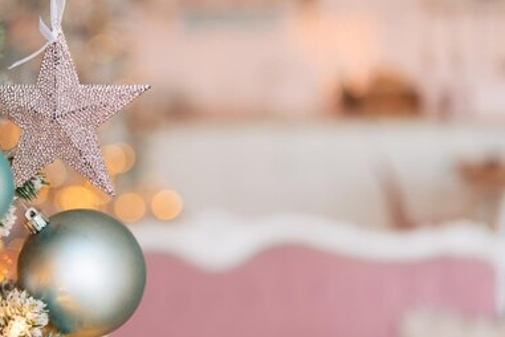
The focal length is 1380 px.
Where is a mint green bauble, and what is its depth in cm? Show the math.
Position in the image: (84, 272)
Edge pixels: (47, 223), (123, 323)
Apparent size = sqrt((123 - 47)^2 + (323 - 223)^2) = 126 px
Physical size: about 7.7 cm
Distance from the camera = focal length * physical size / apparent size = 1380 * 7.7 / 126 = 84.3 cm
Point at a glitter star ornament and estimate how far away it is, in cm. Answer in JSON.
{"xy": [60, 117], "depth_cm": 89.7}
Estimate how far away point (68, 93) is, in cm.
89.7
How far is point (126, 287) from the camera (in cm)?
85.0
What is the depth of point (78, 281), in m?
0.84
